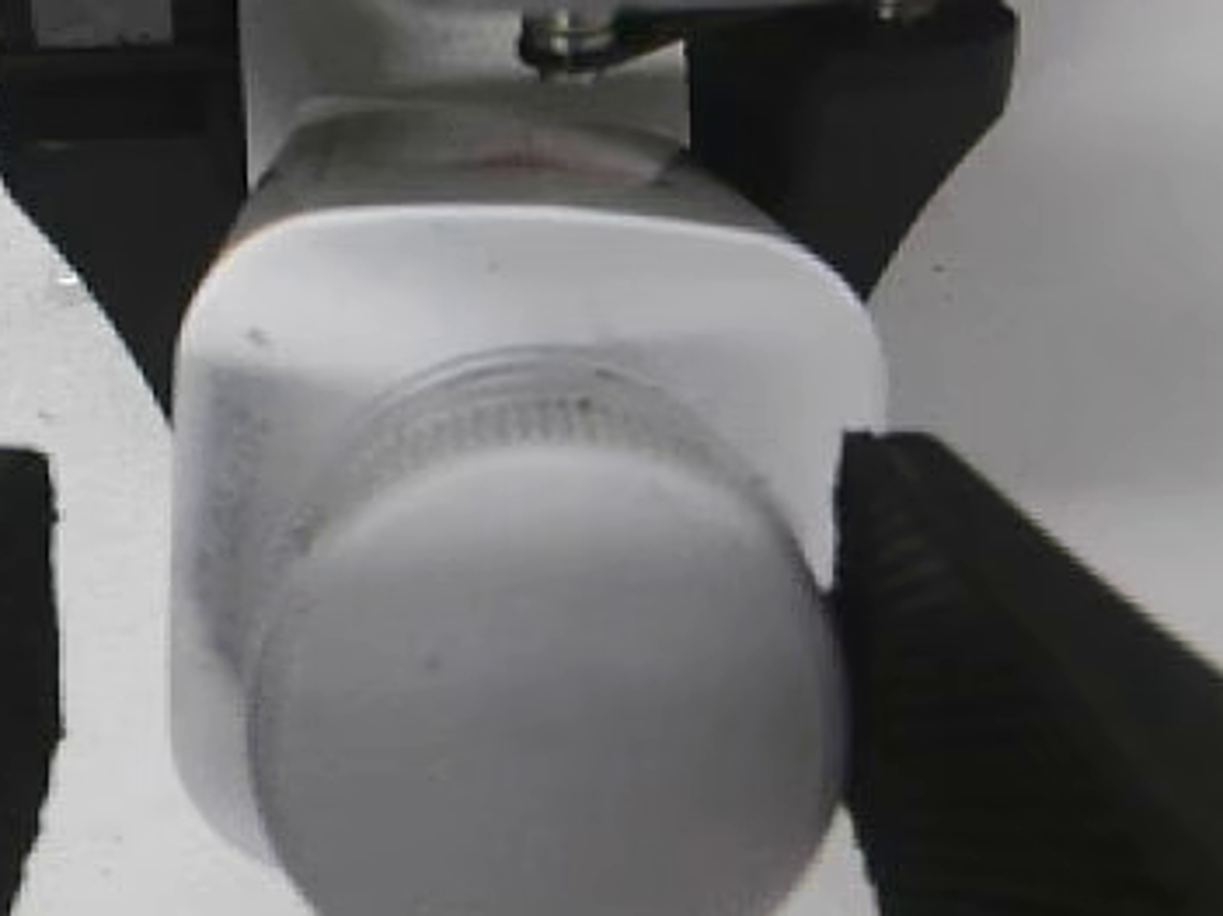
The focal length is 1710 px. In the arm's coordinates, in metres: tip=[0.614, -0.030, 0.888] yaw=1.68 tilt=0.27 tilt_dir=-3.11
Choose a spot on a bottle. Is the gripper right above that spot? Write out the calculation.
Bottle: at (527, 315)
Going straight down, the gripper lands at: (449, 573)
Offset right in the image: about 0.007 m
Offset up in the image: about 0.016 m
Image right, in the arm's axes = (cos(yaw), sin(yaw)) = (cos(1.68), sin(1.68)) = (-0.109, 0.994)
Image up, in the arm's axes = (-sin(yaw), cos(yaw)) = (-0.994, -0.109)
Move = offset right * image right + offset up * image up = 0.007 * (-0.109, 0.994) + 0.016 * (-0.994, -0.109) = (-0.017, 0.005) m
Goal = tip + move = (0.614, -0.030) + (-0.017, 0.005) = (0.597, -0.025) m
Length of the move = sqrt((-0.017)^2 + 0.005^2) = 0.018 m
Lined up (within 0.02 m)? 0.018 < 0.02, so yes
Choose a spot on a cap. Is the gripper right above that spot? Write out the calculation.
Cap: at (541, 747)
Going straight down, the gripper lands at: (449, 573)
Offset right in the image: about 0.005 m
Offset up in the image: about -0.006 m
Image right, in the arm's axes = (cos(yaw), sin(yaw)) = (cos(1.68), sin(1.68)) = (-0.109, 0.994)
Image up, in the arm's axes = (-sin(yaw), cos(yaw)) = (-0.994, -0.109)
Move = offset right * image right + offset up * image up = 0.005 * (-0.109, 0.994) + (-0.006) * (-0.994, -0.109) = (0.005, 0.006) m
Goal = tip + move = (0.614, -0.030) + (0.005, 0.006) = (0.619, -0.024) m
Length of the move = sqrt(0.005^2 + 0.006^2) = 0.008 m
Lined up (within 0.02 m)? 0.008 < 0.02, so yes
